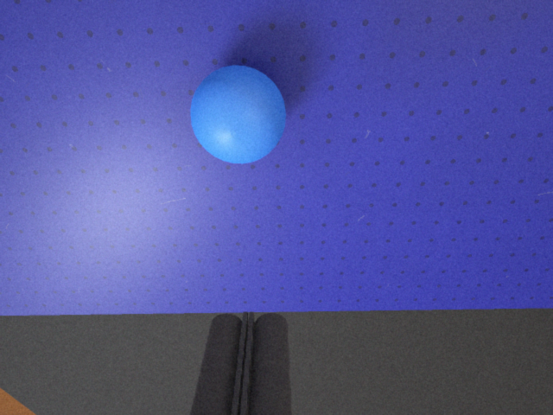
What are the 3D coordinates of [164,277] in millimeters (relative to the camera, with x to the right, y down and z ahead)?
(-79, 49, 240)

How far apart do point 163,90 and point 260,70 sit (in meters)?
0.050

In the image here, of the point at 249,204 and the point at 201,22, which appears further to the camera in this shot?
the point at 249,204

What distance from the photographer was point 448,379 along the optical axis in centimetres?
30.9

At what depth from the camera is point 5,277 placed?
0.242 meters

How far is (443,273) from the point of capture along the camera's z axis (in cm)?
23.5

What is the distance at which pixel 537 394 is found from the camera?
0.322 metres

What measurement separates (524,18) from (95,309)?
317mm

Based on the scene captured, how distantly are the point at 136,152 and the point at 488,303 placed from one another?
26.3 centimetres

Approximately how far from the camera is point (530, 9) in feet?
0.487

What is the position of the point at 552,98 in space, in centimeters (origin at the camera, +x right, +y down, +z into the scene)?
(13.8, -5.5, 16.9)

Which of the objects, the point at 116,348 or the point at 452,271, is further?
the point at 116,348

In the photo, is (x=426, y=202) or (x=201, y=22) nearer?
(x=201, y=22)

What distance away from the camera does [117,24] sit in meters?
0.154

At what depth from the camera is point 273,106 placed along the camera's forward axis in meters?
0.140

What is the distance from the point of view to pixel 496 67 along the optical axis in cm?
16.1

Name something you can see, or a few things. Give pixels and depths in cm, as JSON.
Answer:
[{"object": "ball", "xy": [238, 114], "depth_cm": 13.3}]

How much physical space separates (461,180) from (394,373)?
0.198m
